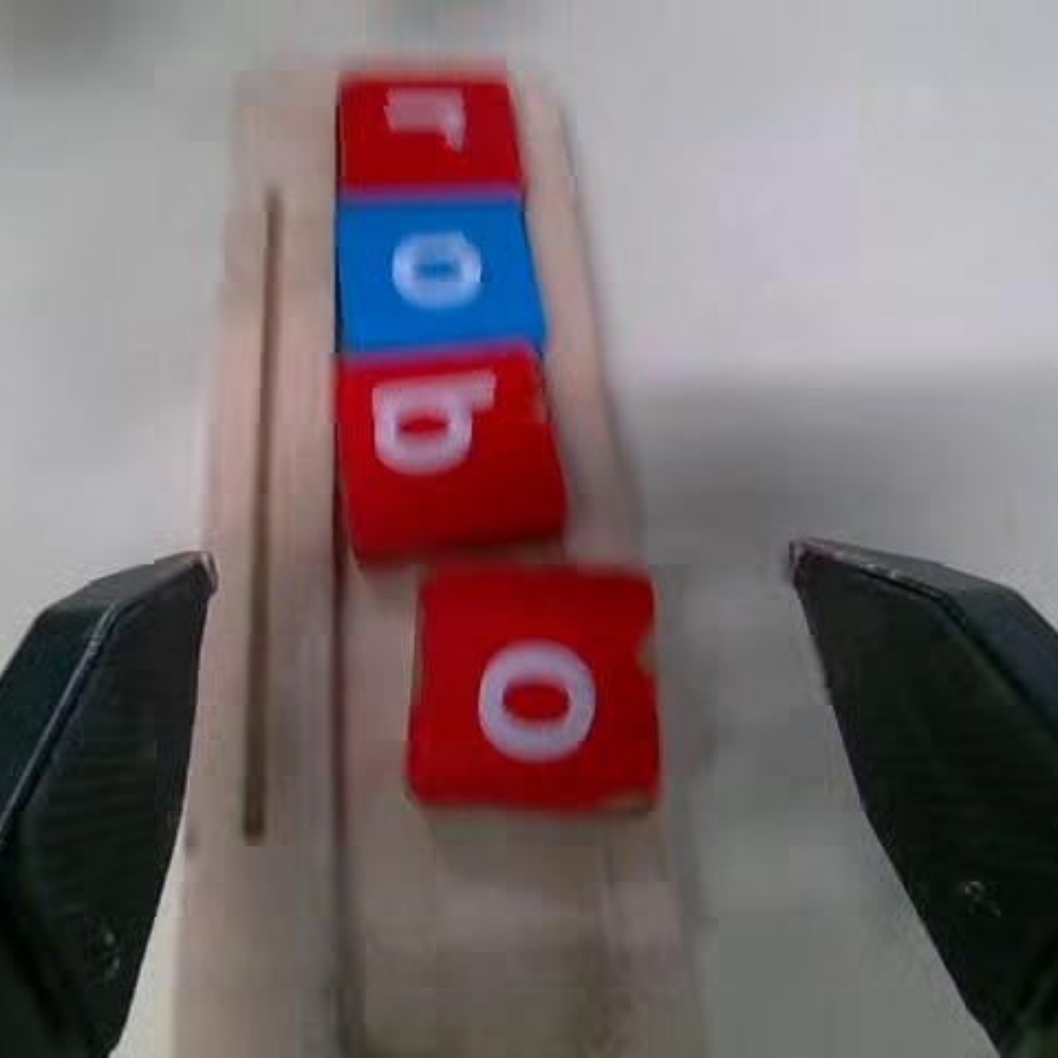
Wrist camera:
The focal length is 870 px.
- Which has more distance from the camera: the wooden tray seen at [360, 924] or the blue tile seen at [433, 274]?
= blue tile
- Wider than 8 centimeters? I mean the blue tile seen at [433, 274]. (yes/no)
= no
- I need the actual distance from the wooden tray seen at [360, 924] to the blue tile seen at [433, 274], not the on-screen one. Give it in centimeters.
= 9.5
